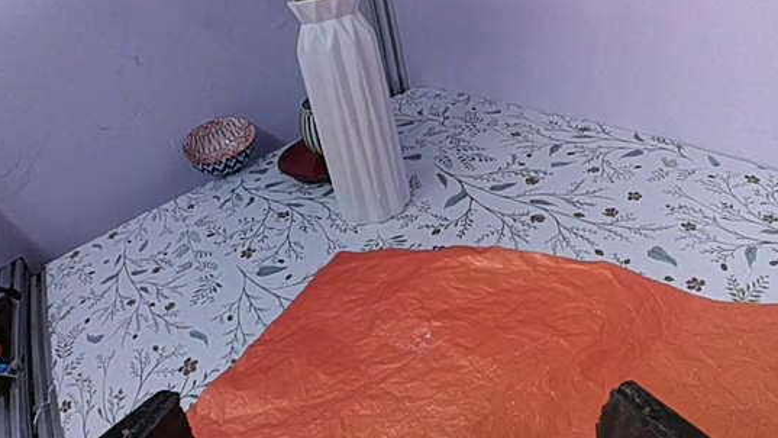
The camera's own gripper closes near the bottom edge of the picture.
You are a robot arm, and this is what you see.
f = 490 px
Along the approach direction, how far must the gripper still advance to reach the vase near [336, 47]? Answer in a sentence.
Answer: The vase near [336, 47] lies ahead of the gripper tips, along the gripper axis, by 38.3 cm.
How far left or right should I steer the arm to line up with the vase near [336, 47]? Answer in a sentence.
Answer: Taken left-right from the claw, the vase near [336, 47] is located 4.7 cm left.
